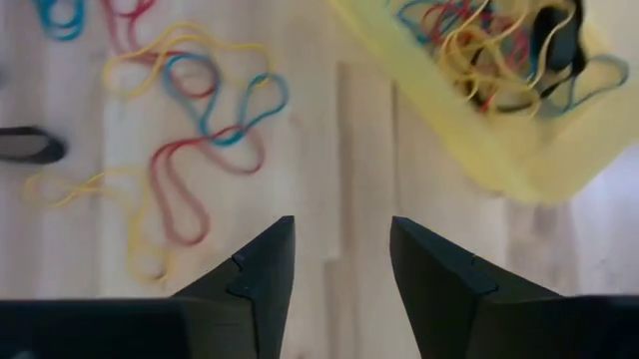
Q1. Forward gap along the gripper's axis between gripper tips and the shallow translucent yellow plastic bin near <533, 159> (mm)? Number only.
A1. 153

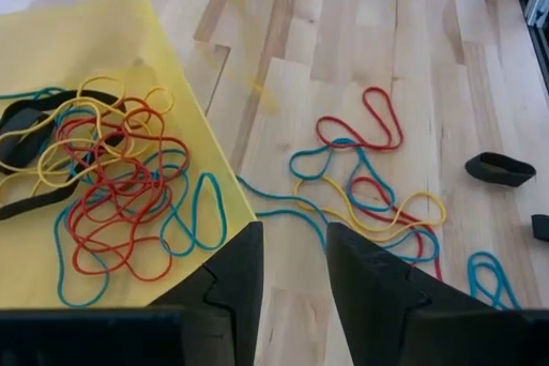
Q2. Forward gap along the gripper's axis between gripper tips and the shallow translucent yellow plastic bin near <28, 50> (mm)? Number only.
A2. 219

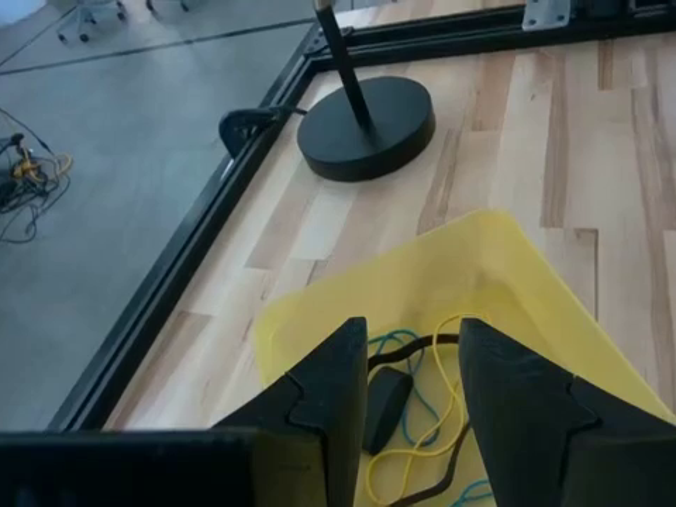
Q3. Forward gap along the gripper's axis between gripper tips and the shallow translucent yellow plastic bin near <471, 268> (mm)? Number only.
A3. 229

